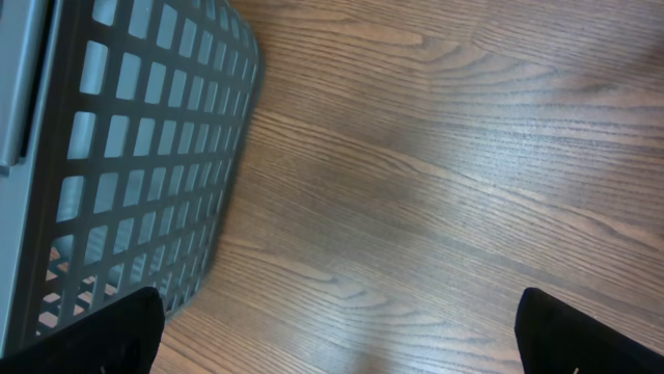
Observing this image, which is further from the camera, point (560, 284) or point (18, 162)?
point (560, 284)

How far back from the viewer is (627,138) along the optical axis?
0.317m

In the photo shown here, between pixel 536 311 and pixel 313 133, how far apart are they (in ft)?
1.092

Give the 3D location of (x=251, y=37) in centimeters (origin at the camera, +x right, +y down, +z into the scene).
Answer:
(-8.4, -15.3, 34.2)

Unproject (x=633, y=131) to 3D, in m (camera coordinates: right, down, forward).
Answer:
(0.284, -0.054, 0.315)

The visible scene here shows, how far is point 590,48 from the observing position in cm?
31.7

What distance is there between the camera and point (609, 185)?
0.324m

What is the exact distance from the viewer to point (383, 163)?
0.375 meters

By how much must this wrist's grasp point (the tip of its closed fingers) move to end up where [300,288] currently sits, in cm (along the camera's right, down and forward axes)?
(-4.0, 8.9, 32.0)

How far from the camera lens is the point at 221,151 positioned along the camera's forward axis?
1.166 ft

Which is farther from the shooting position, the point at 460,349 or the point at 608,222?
the point at 460,349

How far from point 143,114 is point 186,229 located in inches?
5.96

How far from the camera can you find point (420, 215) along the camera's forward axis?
14.61 inches

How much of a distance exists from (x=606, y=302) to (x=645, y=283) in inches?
1.53

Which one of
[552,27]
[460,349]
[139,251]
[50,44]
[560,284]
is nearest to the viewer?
[50,44]

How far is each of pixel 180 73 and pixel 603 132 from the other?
0.380 m

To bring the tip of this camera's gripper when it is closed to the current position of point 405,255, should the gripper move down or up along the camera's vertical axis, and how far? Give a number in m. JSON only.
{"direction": "down", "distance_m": 0.041}

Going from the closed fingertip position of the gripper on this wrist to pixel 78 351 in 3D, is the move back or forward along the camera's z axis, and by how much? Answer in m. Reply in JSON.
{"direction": "back", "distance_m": 0.029}

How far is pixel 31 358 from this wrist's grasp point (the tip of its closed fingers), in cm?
6.4

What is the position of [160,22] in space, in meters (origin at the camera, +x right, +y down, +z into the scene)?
(-0.105, -0.100, 0.202)

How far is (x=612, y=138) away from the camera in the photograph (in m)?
0.320

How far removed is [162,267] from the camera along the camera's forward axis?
0.315 m

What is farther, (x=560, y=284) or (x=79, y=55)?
(x=560, y=284)

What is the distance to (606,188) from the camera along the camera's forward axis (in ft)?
1.068

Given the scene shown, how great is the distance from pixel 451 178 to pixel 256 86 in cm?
24.4

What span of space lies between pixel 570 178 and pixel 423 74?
0.180 metres

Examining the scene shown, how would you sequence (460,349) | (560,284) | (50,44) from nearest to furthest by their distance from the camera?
(50,44)
(560,284)
(460,349)
